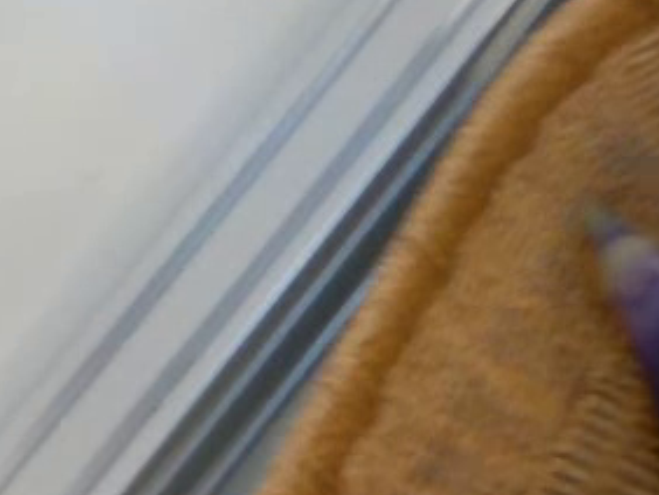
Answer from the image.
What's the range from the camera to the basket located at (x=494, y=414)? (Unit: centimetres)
Approx. 41.6 cm

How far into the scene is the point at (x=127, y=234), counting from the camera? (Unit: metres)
Approx. 0.554 m

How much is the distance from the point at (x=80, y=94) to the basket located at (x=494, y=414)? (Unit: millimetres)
Approx. 204 mm

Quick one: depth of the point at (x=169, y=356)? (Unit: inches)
Approx. 20.9 in

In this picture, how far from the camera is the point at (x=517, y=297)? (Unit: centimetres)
Approx. 41.9 cm

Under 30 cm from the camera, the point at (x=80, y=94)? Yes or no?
No

